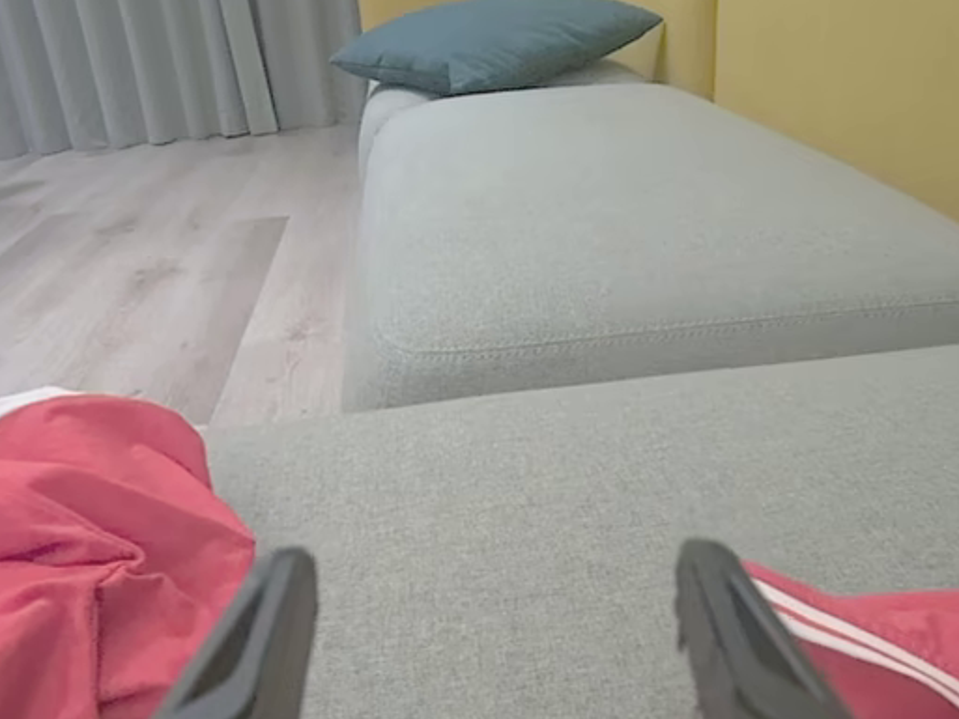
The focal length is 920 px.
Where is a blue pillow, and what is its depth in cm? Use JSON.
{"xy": [496, 40], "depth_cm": 163.5}
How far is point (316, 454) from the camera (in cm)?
46.1
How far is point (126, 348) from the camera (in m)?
1.66
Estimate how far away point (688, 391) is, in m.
0.49
